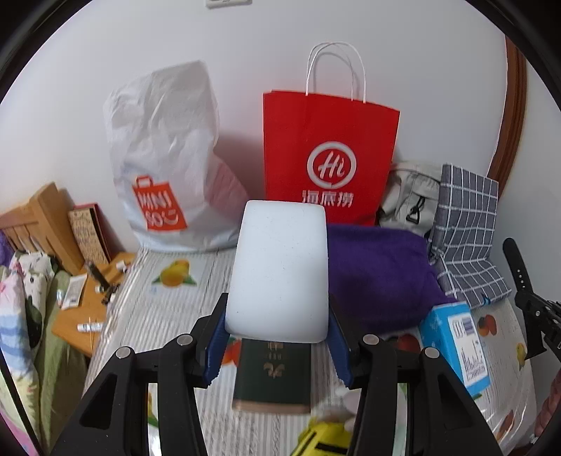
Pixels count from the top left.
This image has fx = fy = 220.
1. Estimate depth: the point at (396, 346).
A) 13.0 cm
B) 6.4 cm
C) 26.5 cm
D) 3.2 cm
C) 26.5 cm
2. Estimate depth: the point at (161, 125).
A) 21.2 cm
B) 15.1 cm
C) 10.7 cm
A) 21.2 cm
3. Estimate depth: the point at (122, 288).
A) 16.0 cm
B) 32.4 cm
B) 32.4 cm
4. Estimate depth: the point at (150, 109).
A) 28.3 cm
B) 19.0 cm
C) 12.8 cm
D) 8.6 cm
B) 19.0 cm
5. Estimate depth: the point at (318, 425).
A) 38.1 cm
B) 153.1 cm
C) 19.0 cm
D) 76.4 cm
C) 19.0 cm
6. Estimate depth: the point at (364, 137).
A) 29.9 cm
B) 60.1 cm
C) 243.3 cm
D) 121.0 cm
A) 29.9 cm
